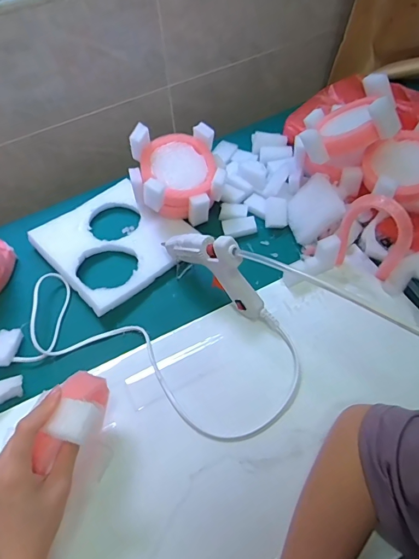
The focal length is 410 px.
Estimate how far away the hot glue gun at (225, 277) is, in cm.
48.0
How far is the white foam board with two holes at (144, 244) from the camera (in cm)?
57.2
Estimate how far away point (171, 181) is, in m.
0.522
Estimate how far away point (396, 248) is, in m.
0.465
